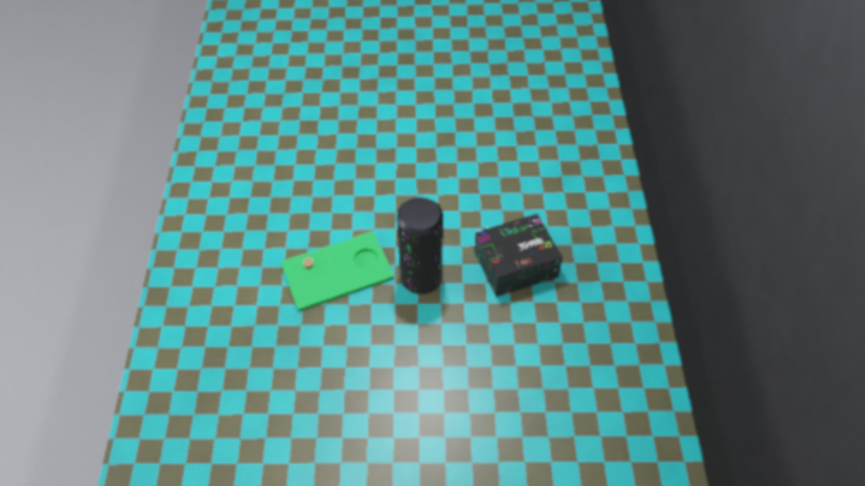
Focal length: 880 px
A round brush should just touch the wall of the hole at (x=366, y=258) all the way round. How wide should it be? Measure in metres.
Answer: 0.03 m
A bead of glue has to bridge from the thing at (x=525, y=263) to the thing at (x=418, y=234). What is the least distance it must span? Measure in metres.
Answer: 0.05 m
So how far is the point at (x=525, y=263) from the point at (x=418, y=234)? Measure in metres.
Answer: 0.15 m
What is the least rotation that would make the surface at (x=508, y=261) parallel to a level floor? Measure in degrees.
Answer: 0 degrees
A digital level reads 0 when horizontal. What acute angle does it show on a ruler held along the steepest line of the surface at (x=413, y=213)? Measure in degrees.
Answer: 0 degrees
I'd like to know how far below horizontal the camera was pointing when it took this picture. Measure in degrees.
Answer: 55 degrees
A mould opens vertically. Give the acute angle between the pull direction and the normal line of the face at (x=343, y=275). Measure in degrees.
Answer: 0 degrees
